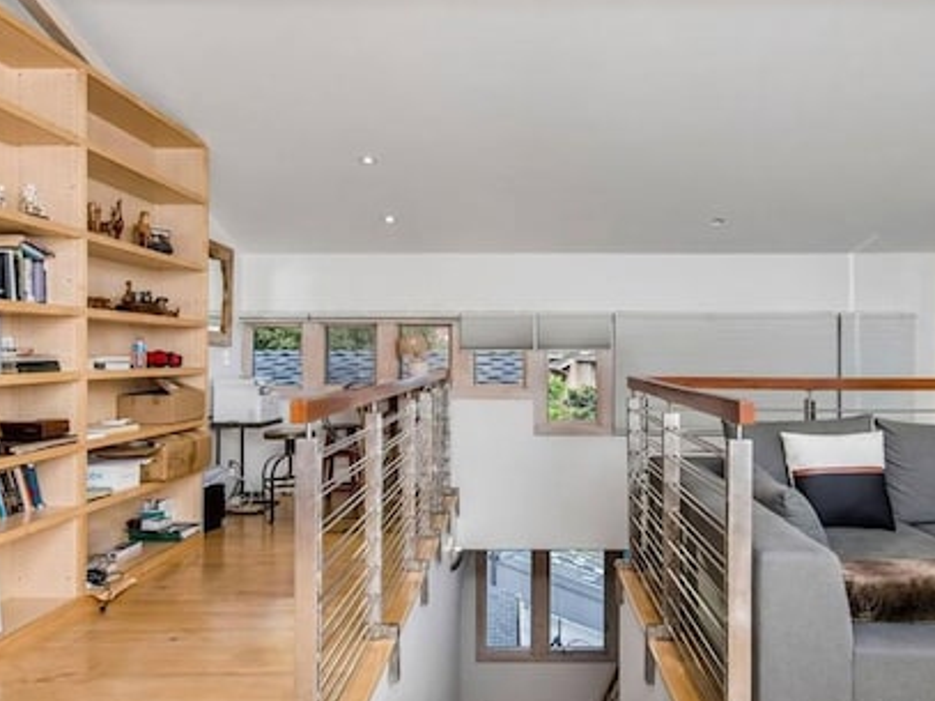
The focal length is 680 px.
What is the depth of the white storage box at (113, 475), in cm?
317.0
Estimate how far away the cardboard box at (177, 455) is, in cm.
355.5
